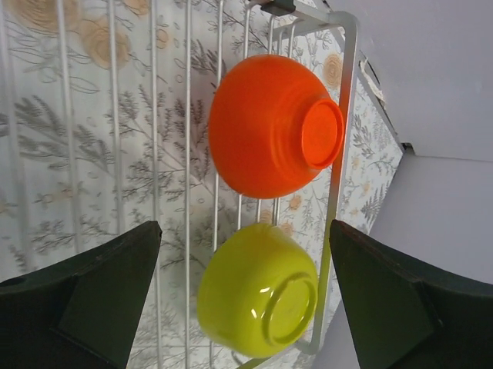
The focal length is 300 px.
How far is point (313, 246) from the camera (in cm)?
40.7
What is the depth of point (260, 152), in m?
0.188
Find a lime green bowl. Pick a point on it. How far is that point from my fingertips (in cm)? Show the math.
Where the fingertips would meet: pixel (243, 226), depth ≈ 14.9 cm
Lime green bowl: pixel (257, 297), depth ≈ 21.1 cm
Ahead = object depth − fingertip depth = 21.1 − 14.9 = 6.2 cm
Right of the fingertips ≈ 0.9 cm
Down from the fingertips ≈ 5.8 cm
Total distance = √(ahead² + right² + down²) = √(6.2² + 0.9² + 5.8²) = 8.5 cm
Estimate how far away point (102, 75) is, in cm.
20.1
